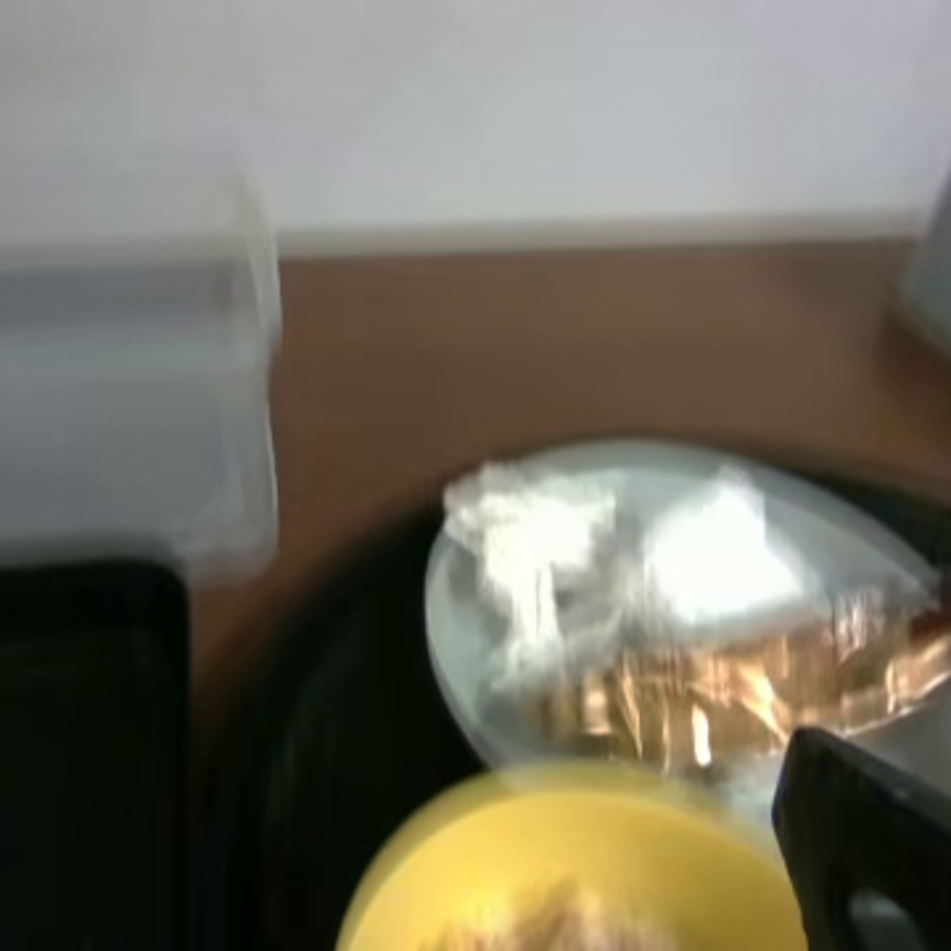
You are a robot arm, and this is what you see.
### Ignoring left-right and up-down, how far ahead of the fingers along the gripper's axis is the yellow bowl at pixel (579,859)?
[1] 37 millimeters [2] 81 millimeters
2

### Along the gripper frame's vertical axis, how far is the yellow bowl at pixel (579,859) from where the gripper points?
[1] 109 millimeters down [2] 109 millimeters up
1

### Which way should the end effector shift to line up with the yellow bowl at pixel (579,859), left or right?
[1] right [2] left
1

